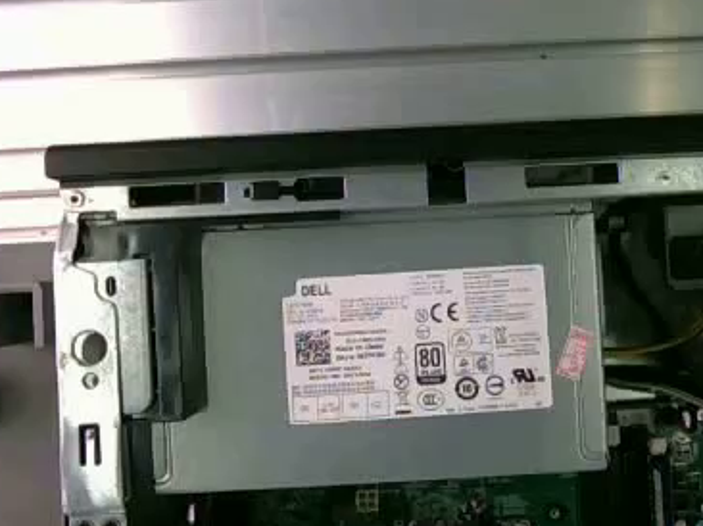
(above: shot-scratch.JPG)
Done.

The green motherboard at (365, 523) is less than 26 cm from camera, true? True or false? false
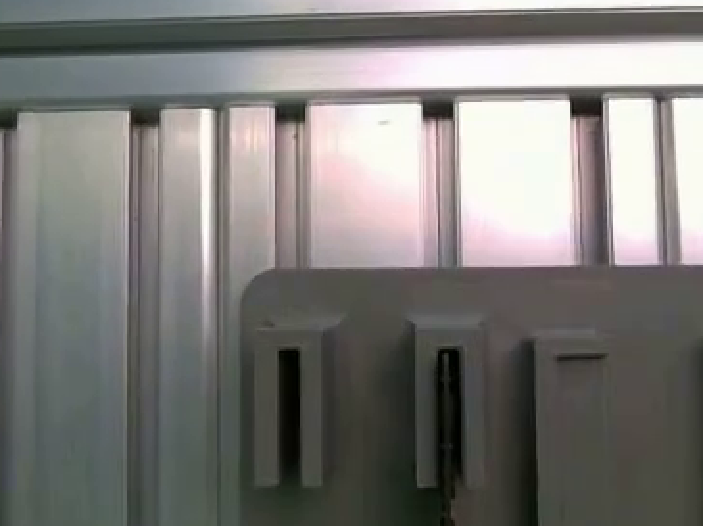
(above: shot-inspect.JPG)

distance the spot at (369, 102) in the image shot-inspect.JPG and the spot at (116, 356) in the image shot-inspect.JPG roughly 9.4 cm
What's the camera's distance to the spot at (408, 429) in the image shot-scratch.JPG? roughly 22.3 cm
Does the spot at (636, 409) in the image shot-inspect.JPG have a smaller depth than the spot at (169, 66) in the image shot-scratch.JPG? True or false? true
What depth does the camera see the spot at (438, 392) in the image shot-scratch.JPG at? roughly 22.3 cm
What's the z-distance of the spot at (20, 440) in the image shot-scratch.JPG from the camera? roughly 38.0 cm
